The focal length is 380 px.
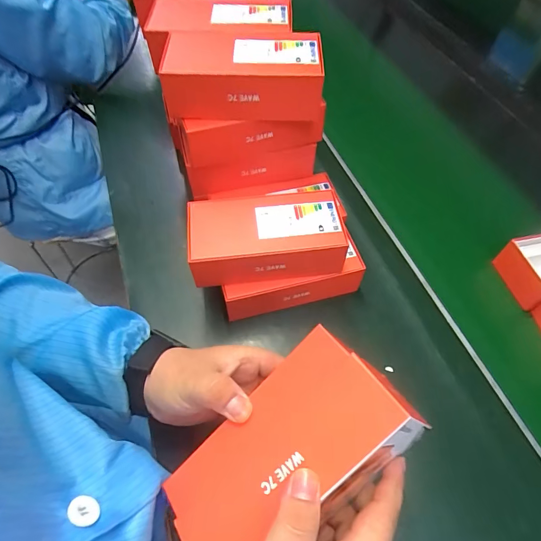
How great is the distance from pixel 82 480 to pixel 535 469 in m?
0.442

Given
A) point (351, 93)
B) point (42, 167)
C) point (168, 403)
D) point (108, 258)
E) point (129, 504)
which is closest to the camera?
point (129, 504)

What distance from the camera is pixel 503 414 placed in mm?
432

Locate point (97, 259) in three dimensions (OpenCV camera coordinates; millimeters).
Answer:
(-589, -36, 1295)

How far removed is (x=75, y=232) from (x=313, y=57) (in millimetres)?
686

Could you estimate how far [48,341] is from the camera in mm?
332

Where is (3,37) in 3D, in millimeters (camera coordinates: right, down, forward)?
(-411, -360, 598)

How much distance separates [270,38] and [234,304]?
32.5 cm

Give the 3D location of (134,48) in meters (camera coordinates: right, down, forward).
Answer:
(-0.260, -0.426, 0.740)

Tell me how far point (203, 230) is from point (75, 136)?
21.54 inches

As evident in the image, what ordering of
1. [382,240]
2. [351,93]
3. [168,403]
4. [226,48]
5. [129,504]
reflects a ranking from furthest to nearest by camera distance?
[351,93] > [382,240] > [226,48] > [168,403] > [129,504]

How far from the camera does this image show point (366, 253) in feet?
1.831

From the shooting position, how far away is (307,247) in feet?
1.397

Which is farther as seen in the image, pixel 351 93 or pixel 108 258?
pixel 108 258

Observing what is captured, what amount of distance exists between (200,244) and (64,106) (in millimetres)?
597

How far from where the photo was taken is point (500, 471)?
15.57 inches

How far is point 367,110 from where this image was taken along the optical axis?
1.014 metres

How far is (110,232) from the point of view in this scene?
88.6 cm

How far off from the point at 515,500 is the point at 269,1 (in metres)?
0.652

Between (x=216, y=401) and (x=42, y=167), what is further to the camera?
(x=42, y=167)

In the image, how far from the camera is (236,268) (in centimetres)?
43.7

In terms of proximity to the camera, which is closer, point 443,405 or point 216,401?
point 216,401

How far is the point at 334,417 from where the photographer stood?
0.256 meters
